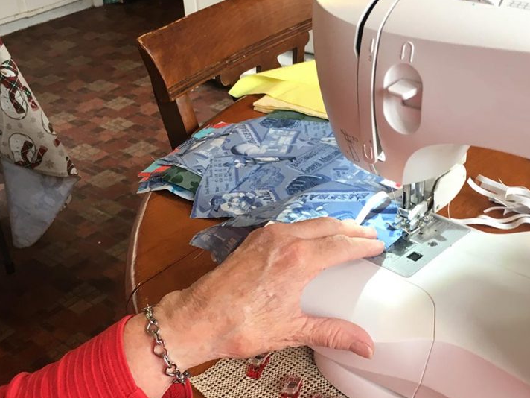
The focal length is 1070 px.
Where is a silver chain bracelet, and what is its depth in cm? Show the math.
Pixel: (163, 347)
Endpoints: (143, 308), (179, 383)
Size in pixels = √((179 − 143)² + (383 − 308)²) = 83 px
Physical size ≈ 6.3 cm
Depth = focal length × physical size / size in pixels = 1070 × 6.3 / 83 = 81.2 cm
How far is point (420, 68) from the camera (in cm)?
77.8
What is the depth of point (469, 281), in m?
0.813
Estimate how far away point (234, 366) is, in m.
0.883
